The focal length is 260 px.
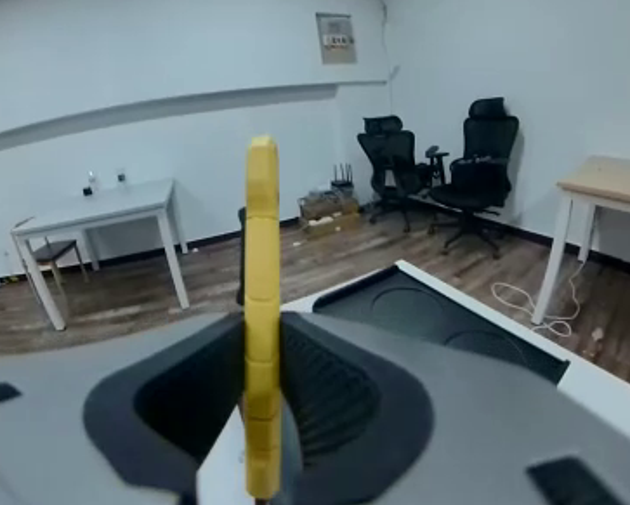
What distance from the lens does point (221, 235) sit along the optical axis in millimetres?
2481

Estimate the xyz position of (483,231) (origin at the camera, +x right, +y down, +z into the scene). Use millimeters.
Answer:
(1447, -115, 2167)

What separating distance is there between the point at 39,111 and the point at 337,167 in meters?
2.98

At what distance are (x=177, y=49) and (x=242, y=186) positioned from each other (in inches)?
55.15

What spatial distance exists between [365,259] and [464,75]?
180.1 cm

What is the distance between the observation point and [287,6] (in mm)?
1762

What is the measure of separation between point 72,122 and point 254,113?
1697mm

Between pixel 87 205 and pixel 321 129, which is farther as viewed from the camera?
pixel 321 129

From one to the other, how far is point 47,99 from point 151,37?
3.498 ft

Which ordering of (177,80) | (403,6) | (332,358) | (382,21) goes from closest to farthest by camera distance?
(332,358) < (177,80) < (403,6) < (382,21)

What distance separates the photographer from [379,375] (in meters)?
0.09

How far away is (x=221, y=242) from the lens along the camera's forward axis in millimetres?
2505

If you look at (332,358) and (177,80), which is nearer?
(332,358)

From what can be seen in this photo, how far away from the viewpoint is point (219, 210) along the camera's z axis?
2.38 meters

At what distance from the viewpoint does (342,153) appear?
106.94 inches

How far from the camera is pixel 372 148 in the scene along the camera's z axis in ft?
7.30

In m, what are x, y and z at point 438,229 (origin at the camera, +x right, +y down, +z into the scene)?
(1.139, -0.170, 2.413)

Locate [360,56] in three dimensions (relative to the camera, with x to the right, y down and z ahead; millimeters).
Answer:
(574, -2024, 2308)

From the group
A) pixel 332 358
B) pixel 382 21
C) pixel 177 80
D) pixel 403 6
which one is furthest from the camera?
pixel 382 21

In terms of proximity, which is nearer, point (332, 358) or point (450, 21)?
point (332, 358)

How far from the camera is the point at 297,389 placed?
0.10 metres

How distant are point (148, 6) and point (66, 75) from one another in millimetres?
932

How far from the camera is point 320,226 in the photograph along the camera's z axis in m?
2.51
